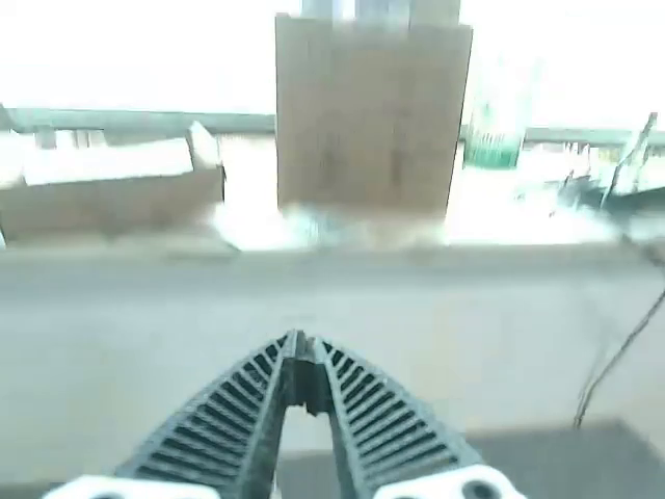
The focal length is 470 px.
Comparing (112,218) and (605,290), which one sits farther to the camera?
(605,290)

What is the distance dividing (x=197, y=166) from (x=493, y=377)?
0.435 metres

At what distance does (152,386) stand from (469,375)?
37.3 cm

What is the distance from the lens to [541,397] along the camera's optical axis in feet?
2.061

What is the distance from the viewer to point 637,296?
585 mm

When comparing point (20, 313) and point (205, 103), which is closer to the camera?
point (20, 313)

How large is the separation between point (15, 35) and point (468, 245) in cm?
59.4

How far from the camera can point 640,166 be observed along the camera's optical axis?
21.66 inches

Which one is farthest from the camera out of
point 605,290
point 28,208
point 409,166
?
point 605,290

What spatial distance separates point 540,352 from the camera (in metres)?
0.595

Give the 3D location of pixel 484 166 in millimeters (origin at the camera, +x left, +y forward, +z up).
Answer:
(-163, 551, 97)

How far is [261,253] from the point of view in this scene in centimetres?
46.3

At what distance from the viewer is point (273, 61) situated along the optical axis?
424mm

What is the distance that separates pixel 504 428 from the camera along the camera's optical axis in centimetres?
59.6

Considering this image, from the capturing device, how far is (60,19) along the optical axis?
1.850 feet

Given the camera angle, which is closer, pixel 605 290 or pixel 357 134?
pixel 357 134

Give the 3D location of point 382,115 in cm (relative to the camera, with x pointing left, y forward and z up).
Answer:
(-3.6, 45.6, 13.0)

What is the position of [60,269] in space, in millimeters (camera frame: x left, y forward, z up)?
(262, 431, -18)

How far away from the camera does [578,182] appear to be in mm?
546

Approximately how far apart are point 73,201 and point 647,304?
2.144 ft

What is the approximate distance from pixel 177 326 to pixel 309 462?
21.4cm

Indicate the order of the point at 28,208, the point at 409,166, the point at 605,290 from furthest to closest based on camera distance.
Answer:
the point at 605,290 > the point at 409,166 > the point at 28,208

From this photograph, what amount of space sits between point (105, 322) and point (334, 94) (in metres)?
0.317
